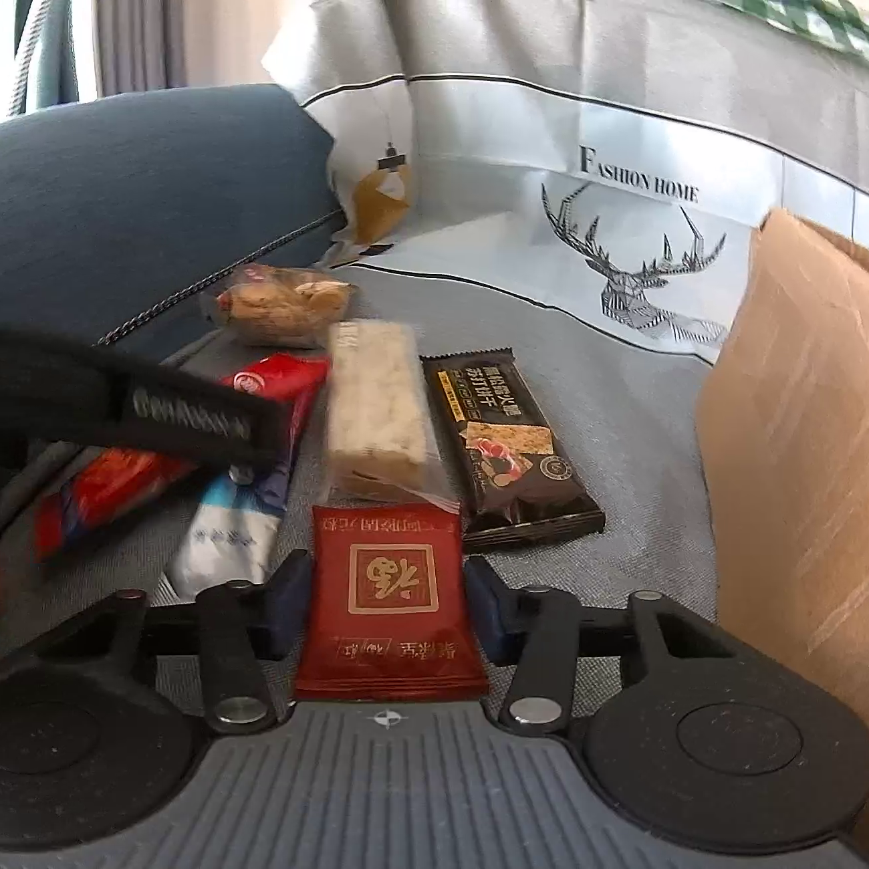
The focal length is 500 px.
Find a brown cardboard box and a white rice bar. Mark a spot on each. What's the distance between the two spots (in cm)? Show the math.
Brown cardboard box: pixel (815, 396), depth: about 11.8 cm
White rice bar: pixel (377, 414), depth: about 19.7 cm
Difference in the image plane: about 14.3 cm
Depth difference = 19.7 - 11.8 = 7.9 cm
Total distance = sqrt(difference in the image plane^2 + depth difference^2) = sqrt(14.3^2 + 7.9^2) = 16.3 cm
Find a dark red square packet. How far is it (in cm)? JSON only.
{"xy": [388, 623], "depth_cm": 11.2}
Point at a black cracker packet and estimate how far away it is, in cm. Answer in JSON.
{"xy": [521, 480], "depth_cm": 18.7}
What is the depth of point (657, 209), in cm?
39.6
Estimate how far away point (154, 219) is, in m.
0.233
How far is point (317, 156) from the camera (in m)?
0.364
